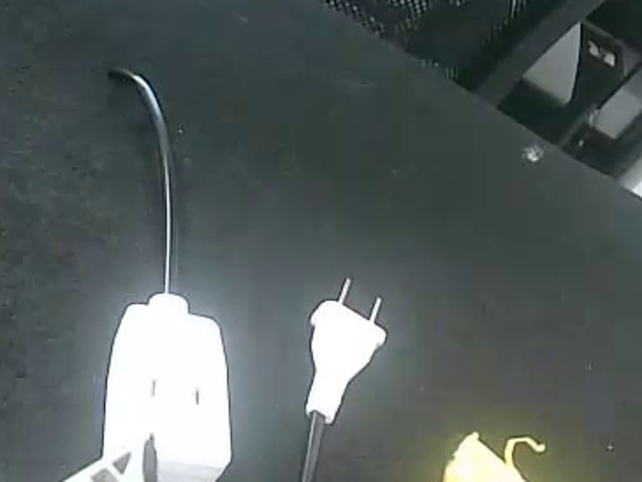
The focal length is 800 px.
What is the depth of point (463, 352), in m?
0.289
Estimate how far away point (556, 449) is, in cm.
27.5
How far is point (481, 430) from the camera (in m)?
0.268
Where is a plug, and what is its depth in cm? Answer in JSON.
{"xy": [347, 338], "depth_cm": 26.1}
